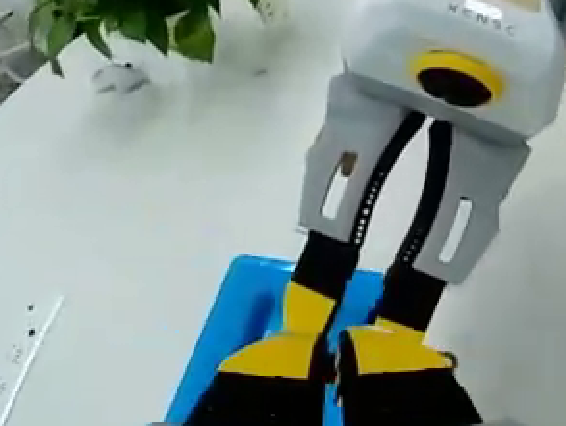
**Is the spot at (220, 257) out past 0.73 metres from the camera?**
No

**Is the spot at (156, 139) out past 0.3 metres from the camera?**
Yes

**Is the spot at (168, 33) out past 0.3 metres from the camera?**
Yes

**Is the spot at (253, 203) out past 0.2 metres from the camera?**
Yes

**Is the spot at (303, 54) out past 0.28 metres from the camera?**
Yes

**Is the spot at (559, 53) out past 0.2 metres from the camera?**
No

